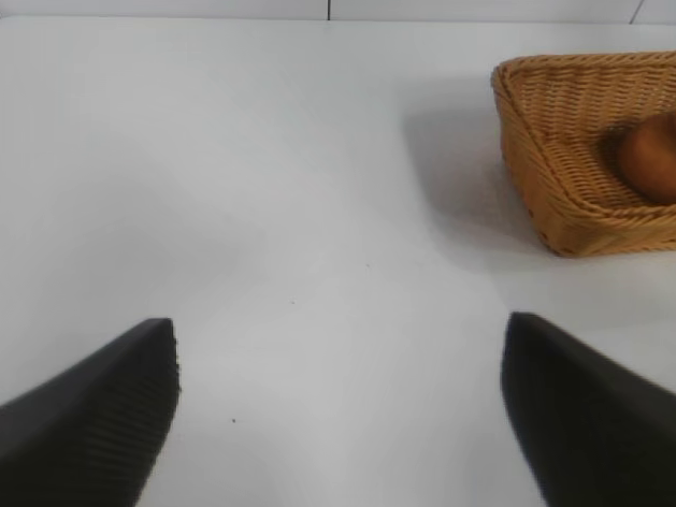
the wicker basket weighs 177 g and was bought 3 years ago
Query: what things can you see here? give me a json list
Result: ["white table", "wicker basket", "round orange-brown object", "two dark gripper fingers"]
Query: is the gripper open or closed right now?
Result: it's open
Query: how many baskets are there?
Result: just one
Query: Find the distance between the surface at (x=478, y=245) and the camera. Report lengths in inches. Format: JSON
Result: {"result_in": 18.3}
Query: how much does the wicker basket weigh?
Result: the wicker basket weighs 177 g.
